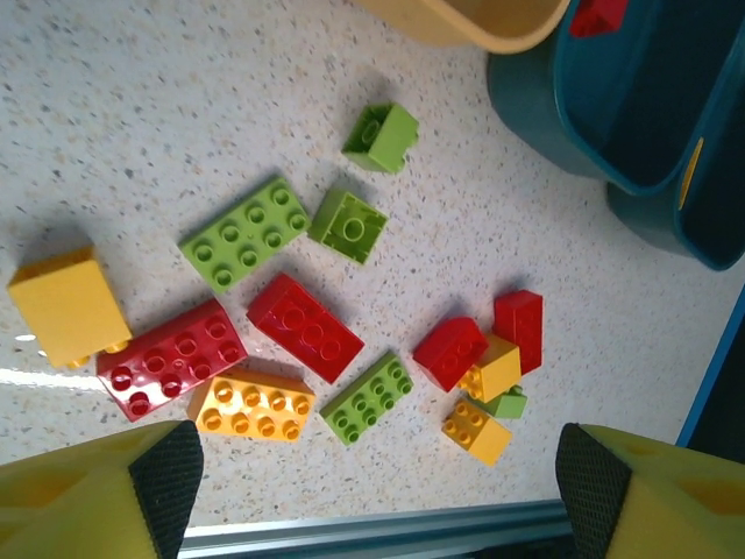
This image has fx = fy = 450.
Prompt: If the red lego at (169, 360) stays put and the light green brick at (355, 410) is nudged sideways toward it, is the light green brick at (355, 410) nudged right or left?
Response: left

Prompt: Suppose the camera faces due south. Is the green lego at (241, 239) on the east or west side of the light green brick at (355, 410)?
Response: east

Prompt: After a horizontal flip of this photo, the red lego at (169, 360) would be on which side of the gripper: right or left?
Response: right

